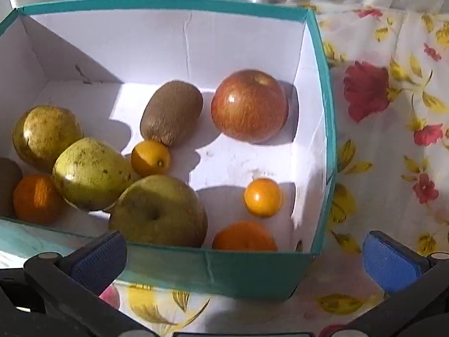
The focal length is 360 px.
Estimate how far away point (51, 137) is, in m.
0.264
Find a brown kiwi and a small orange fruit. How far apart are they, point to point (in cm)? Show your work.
Brown kiwi: at (169, 120), depth ~ 29.2 cm
Small orange fruit: at (263, 197), depth ~ 27.0 cm
Offset across the image ~ 9.6 cm
Depth offset = 29.2 - 27.0 = 2.2 cm
Straight-line distance = sqrt(offset across the image**2 + depth offset**2) = sqrt(9.6**2 + 2.2**2) = 9.8 cm
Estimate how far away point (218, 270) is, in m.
0.182
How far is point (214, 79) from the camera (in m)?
0.344
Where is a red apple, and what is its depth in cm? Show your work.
Position in the image: (250, 109)
Edges: (215, 92), (285, 120)
Span in the image = sqrt((285 - 215)**2 + (120 - 92)**2) = 75 px
Real span ~ 6.2 cm
Depth = focal length * real span / span in the image = 360 * 6.2 / 75 = 29.8 cm
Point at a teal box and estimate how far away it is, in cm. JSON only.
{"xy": [96, 59], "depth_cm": 33.3}
